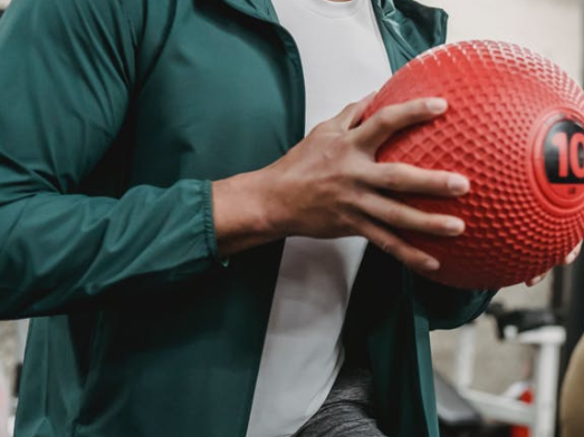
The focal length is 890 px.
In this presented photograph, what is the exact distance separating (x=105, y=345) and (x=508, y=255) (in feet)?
1.71

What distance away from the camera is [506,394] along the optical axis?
20.0ft

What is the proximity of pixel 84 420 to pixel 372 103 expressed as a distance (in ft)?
1.79

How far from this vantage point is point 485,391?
6.64 meters

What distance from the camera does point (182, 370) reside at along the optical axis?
45.2 inches

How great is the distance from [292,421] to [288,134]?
408 millimetres

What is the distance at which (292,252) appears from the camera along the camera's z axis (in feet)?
4.10

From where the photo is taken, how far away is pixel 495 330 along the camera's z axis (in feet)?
21.7

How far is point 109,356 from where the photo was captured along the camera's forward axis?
1.16m

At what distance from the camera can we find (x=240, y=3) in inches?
46.4

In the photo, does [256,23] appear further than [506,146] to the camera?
Yes

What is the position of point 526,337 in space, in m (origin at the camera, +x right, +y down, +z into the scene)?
(1.25, 0.64, 4.65)

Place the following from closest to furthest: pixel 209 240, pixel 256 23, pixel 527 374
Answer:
pixel 209 240 < pixel 256 23 < pixel 527 374

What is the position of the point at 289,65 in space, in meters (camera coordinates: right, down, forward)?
(0.00, -0.21, 1.21)

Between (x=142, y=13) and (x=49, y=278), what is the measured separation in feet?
1.16

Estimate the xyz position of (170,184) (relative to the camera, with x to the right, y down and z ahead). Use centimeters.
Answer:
(-15, -4, 115)

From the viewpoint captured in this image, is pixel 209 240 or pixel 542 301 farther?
pixel 542 301

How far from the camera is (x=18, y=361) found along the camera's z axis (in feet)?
13.4

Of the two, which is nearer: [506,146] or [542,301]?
[506,146]

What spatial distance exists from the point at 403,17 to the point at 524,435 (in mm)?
5076

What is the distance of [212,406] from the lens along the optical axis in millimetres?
1150

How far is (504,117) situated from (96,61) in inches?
19.2

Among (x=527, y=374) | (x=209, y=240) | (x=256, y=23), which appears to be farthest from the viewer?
(x=527, y=374)
